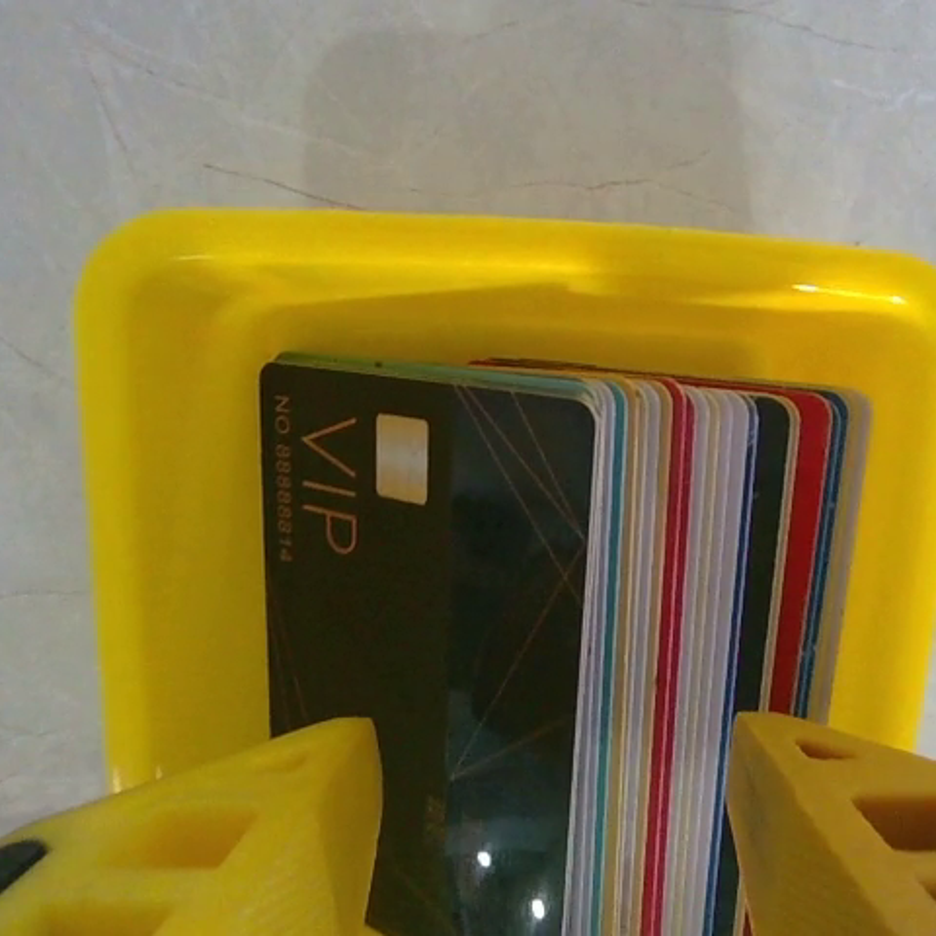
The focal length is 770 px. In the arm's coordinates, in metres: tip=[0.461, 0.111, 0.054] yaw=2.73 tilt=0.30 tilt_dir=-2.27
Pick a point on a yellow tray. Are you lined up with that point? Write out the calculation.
Yellow tray: pixel (192, 297)
Where the gripper would land: (553, 759)
Gap right in the image ≈ -0.050 m
Gap up in the image ≈ 0.057 m
Image right, in the arm's axes = (cos(yaw), sin(yaw)) = (cos(2.73), sin(2.73)) = (-0.916, 0.400)
Image up, in the arm's axes = (-sin(yaw), cos(yaw)) = (-0.400, -0.916)
Move = gap right × image right + gap up × image up = -0.050 × (-0.916, 0.400) + 0.057 × (-0.400, -0.916) = (0.023, -0.072) m
Goal = tip + move = (0.461, 0.111) + (0.023, -0.072) = (0.484, 0.039) m
Length of the move = √(0.023² + (-0.072)²) = 0.076 m
Lined up (within 0.02 m)? 0.076 ≥ 0.02, so no
